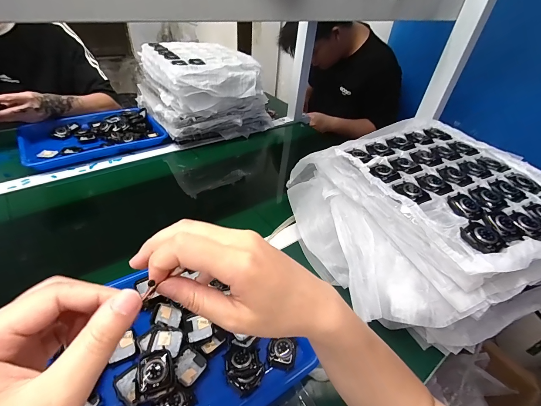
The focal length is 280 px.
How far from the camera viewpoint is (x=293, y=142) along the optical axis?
981mm

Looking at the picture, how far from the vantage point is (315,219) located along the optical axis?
0.497 m

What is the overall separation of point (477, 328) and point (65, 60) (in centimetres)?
120.4

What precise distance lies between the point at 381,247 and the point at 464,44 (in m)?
0.425

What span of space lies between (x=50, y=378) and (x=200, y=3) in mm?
540

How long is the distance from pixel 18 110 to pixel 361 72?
103.6 cm

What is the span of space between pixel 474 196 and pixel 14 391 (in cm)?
48.0

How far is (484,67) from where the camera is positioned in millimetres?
717

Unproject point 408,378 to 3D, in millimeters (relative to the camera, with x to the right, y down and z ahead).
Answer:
(137, 175, 278)

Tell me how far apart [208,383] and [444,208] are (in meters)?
0.372

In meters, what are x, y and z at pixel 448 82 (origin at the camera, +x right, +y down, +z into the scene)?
(0.350, -0.236, 0.560)

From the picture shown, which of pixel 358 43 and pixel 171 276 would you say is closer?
pixel 171 276

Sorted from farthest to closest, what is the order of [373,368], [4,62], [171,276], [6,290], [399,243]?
[6,290]
[4,62]
[399,243]
[373,368]
[171,276]

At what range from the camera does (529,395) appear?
2.378ft

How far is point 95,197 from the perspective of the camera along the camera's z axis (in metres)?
1.152

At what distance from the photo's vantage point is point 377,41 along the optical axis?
97.1 centimetres

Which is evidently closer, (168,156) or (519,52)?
(519,52)

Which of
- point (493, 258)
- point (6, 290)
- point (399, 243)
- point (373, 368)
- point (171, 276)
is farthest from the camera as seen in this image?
point (6, 290)

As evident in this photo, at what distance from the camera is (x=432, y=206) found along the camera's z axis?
37.5cm

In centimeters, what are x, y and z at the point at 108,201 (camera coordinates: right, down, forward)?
(-65.4, -0.5, 115.7)

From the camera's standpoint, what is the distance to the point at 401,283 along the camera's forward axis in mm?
376

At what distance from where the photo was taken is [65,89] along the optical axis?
90.0cm

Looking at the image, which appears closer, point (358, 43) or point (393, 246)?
point (393, 246)
